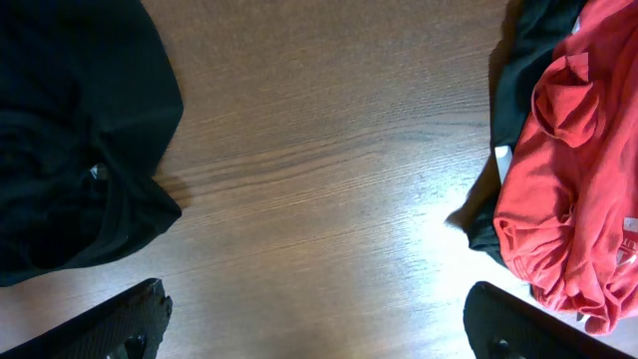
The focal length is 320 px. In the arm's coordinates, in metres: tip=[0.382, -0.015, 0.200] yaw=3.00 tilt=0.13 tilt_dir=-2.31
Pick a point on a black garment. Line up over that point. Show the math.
Black garment: pixel (92, 108)
Where the gripper would land: (301, 143)
Gap right in the image ≈ -0.170 m
Gap up in the image ≈ 0.033 m
Image right, in the arm's axes = (cos(yaw), sin(yaw)) = (cos(3.00), sin(3.00)) = (-0.990, 0.141)
Image up, in the arm's axes = (-sin(yaw), cos(yaw)) = (-0.141, -0.990)
Move = gap right · image right + gap up · image up = -0.170 · (-0.990, 0.141) + 0.033 · (-0.141, -0.990) = (0.164, -0.057) m
New position = tip + move = (0.382, -0.015) + (0.164, -0.057) = (0.546, -0.072) m
Length of the move = √(0.164² + (-0.057)²) = 0.174 m
Lined up before moving (within 0.02 m)? 0.174 ≥ 0.02, so no
